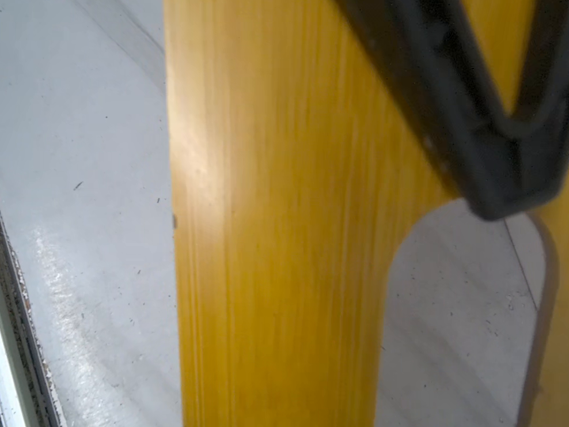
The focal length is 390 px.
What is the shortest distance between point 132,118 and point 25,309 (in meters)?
0.11

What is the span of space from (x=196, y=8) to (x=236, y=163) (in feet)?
0.09

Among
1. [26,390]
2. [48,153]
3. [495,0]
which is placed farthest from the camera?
[48,153]

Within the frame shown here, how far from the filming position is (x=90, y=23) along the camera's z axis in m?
0.25

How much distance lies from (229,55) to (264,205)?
0.03 metres

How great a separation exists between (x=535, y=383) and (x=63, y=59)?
27.2cm

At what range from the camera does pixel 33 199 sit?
213mm

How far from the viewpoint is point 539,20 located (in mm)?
79

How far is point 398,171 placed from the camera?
0.279ft

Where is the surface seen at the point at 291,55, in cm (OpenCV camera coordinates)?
(0.1, -2.8, 7.9)

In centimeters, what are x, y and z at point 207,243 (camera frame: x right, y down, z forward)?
(-1.8, 0.7, 8.8)

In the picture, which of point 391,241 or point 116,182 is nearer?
point 391,241

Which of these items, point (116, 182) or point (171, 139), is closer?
point (171, 139)

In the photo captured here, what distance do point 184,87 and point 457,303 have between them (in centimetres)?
20.8

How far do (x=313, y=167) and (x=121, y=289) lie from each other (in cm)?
16.1

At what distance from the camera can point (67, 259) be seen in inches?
8.12

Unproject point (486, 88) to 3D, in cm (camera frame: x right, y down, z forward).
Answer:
(3.8, -2.1, 7.5)

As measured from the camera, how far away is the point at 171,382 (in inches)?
7.72

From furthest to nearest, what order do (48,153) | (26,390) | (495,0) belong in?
1. (48,153)
2. (26,390)
3. (495,0)

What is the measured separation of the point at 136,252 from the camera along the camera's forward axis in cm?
21.2

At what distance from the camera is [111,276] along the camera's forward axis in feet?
0.68

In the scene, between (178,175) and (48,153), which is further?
(48,153)

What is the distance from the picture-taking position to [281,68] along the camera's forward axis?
8.0cm
